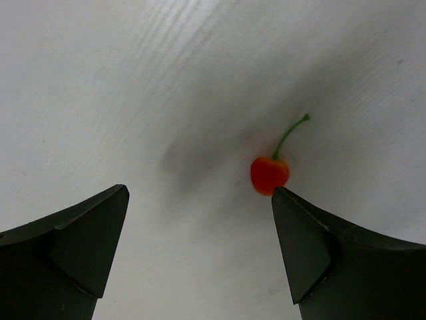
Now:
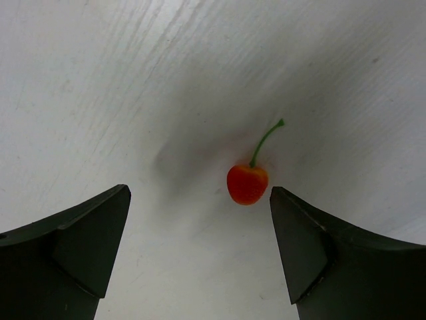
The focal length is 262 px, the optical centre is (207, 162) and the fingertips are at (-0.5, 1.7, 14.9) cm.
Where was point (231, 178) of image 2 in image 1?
[254, 169]
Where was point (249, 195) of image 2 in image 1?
[272, 186]
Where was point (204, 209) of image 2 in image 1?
[222, 201]
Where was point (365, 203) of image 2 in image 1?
[380, 200]
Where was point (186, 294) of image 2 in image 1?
[194, 287]
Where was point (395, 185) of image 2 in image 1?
[411, 184]
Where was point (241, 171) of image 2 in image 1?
[264, 162]
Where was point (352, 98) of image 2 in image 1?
[375, 97]
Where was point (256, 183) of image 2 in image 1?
[279, 175]
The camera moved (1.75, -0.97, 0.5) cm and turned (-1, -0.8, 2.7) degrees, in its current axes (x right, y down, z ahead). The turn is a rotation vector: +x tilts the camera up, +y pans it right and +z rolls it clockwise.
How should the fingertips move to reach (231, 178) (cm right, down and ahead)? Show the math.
Same point in image 1: (254, 169)
Lens distortion: small
With the camera's turn undone = (254, 169) rotated by (1, 0.8, -2.7) degrees = (258, 162)
Shift in x = 258 - 231 = 27 px
Pixels from centre = 258 - 207 = 51 px
Depth = (focal length * move right - pixels from centre * move ahead) / shift = (262 * 1.75 - 51 * 0.5) / 27 = (458.5 - 25.5) / 27 = 433 / 27 = 16.0 cm
Right of the camera = (x - centre x) * depth / focal length = (231 - 207) * 16.0 / 262 = 1.5 cm
Down from the camera = (y - centre y) * depth / focal length = (178 - 162) * 16.0 / 262 = 1.0 cm
From the fingertips = (right, down, depth) - fingertips = (1.5, 1.0, 16.0) - (-0.5, 1.7, 14.9) = (2.0, -0.7, 1.1) cm
Between the fingers? maybe
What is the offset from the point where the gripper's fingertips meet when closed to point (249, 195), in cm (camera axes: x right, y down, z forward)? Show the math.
Same point in image 1: (272, 186)
Lens distortion: small
With the camera's turn undone = (272, 186) rotated by (1, 0.8, -2.7) degrees = (277, 178)
Shift in x = 277 - 249 = 28 px
Pixels from centre = 277 - 207 = 70 px
Depth = (focal length * move right - pixels from centre * move ahead) / shift = (262 * 1.75 - 70 * 0.5) / 28 = (458.5 - 35) / 28 = 423.5 / 28 = 15.1 cm
Right of the camera = (x - centre x) * depth / focal length = (249 - 207) * 15.1 / 262 = 2.4 cm
Down from the camera = (y - centre y) * depth / focal length = (195 - 162) * 15.1 / 262 = 1.9 cm
From the fingertips = (right, down, depth) - fingertips = (2.4, 1.9, 15.1) - (-0.5, 1.7, 14.9) = (2.9, 0.2, 0.2) cm
Between the fingers? maybe
